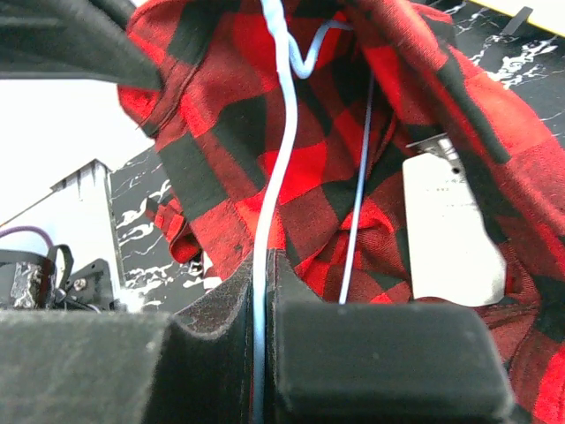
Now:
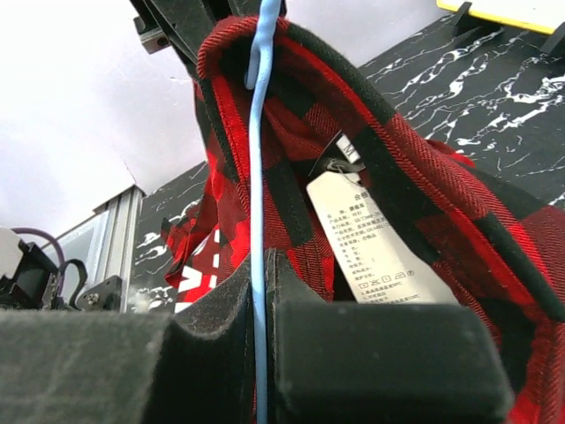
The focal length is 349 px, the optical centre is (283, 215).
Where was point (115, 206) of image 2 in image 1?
[75, 182]
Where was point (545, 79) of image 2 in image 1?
[505, 60]
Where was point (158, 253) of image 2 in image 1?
[144, 232]
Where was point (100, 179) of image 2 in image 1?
[56, 154]
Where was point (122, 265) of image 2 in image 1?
[103, 247]
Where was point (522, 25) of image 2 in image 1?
[485, 4]
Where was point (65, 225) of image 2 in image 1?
[17, 206]
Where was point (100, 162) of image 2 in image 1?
[55, 135]
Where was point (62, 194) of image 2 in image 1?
[11, 173]
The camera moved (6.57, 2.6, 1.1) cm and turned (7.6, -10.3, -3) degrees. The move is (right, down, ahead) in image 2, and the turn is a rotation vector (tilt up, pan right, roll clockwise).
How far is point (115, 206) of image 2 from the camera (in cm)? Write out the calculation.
Match in image 1: (75, 182)
Lens distortion: small
Corrected for the turn = (75, 182) rotated by (-7.6, 10.3, 3) degrees = (154, 221)
Parallax in x = 154 - 115 = 39 px
Pixels from centre = 154 - 283 = -129 px
Depth = (focal length * move right - pixels from centre * move ahead) / parallax = (349 * 6.57 - (-129) * 1.1) / 39 = (2292.93 - (-141.9)) / 39 = 2434.83 / 39 = 62.4 cm
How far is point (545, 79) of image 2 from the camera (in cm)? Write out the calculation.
Match in image 1: (505, 60)
Lens distortion: small
Corrected for the turn = (505, 60) rotated by (-7.6, 10.3, 3) degrees = (599, 109)
Parallax in x = 599 - 545 = 54 px
Pixels from centre = 599 - 283 = 316 px
Depth = (focal length * move right - pixels from centre * move ahead) / parallax = (349 * 6.57 - 316 * 1.1) / 54 = (2292.93 - 347.6) / 54 = 1945.33 / 54 = 36.0 cm
